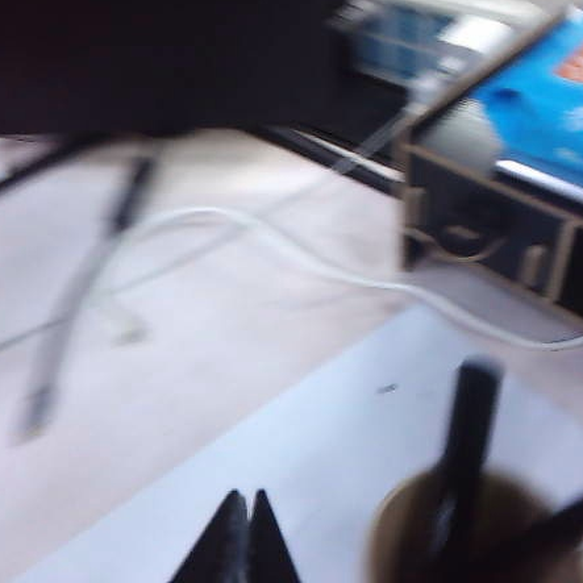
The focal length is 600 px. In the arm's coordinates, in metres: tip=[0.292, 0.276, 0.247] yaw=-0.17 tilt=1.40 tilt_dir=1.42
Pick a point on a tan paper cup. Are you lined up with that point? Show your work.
Tan paper cup: pixel (478, 541)
Spot straight below the gripper: below the image
Gap right in the image ≈ 0.060 m
Gap up in the image ≈ 0.060 m
Image right, in the arm's axes = (cos(yaw), sin(yaw)) = (cos(-0.17), sin(-0.17)) = (0.986, -0.169)
Image up, in the arm's axes = (-sin(yaw), cos(yaw)) = (0.169, 0.986)
Move = gap right × image right + gap up × image up = 0.060 × (0.986, -0.169) + 0.060 × (0.169, 0.986) = (0.069, 0.049) m
Target = tip + move = (0.292, 0.276) + (0.069, 0.049) = (0.361, 0.325) m
Distance to move = √(0.069² + 0.049²) = 0.085 m
Lined up (within 0.02 m)? 0.085 ≥ 0.02, so no
